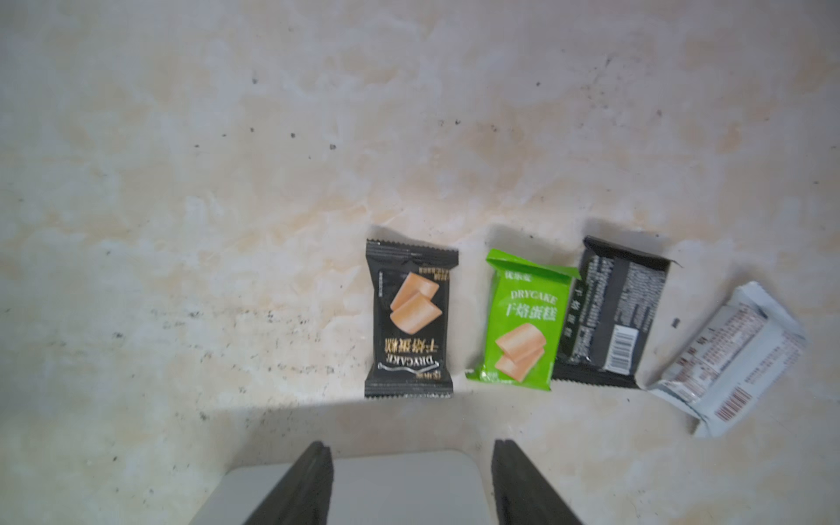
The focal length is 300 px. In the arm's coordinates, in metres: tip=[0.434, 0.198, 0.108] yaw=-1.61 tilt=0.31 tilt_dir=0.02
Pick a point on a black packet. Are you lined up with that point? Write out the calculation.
Black packet: pixel (409, 370)
Going straight down, the gripper lands at: (418, 344)
Error right in the image ≈ -0.005 m
Error up in the image ≈ -0.016 m
Image right, in the arm's axes = (cos(yaw), sin(yaw)) = (cos(-1.61), sin(-1.61)) = (-0.039, -0.999)
Image up, in the arm's axes = (-sin(yaw), cos(yaw)) = (0.999, -0.039)
Move = error right × image right + error up × image up = -0.005 × (-0.039, -0.999) + (-0.016) × (0.999, -0.039) = (-0.016, 0.006) m
New position = tip + move = (0.434, 0.198) + (-0.016, 0.006) = (0.418, 0.204) m
Length of the move = √((-0.016)² + 0.006²) = 0.017 m
Lined up (within 0.02 m)? 0.017 < 0.02, so yes
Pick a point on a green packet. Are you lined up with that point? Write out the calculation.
Green packet: pixel (529, 292)
Going straight down, the gripper lands at: (418, 344)
Error right in the image ≈ 0.063 m
Error up in the image ≈ 0.029 m
Image right, in the arm's axes = (cos(yaw), sin(yaw)) = (cos(-1.61), sin(-1.61)) = (-0.039, -0.999)
Image up, in the arm's axes = (-sin(yaw), cos(yaw)) = (0.999, -0.039)
Move = error right × image right + error up × image up = 0.063 × (-0.039, -0.999) + 0.029 × (0.999, -0.039) = (0.027, -0.064) m
New position = tip + move = (0.434, 0.198) + (0.027, -0.064) = (0.461, 0.134) m
Length of the move = √(0.027² + (-0.064)²) = 0.069 m
Lined up (within 0.02 m)? 0.069 ≥ 0.02, so no
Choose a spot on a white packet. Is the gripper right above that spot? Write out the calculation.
White packet: pixel (750, 341)
Going straight down, the gripper lands at: (418, 344)
Error right in the image ≈ 0.194 m
Error up in the image ≈ 0.004 m
Image right, in the arm's axes = (cos(yaw), sin(yaw)) = (cos(-1.61), sin(-1.61)) = (-0.039, -0.999)
Image up, in the arm's axes = (-sin(yaw), cos(yaw)) = (0.999, -0.039)
Move = error right × image right + error up × image up = 0.194 × (-0.039, -0.999) + 0.004 × (0.999, -0.039) = (-0.004, -0.194) m
New position = tip + move = (0.434, 0.198) + (-0.004, -0.194) = (0.430, 0.004) m
Length of the move = √((-0.004)² + (-0.194)²) = 0.194 m
Lined up (within 0.02 m)? 0.194 ≥ 0.02, so no
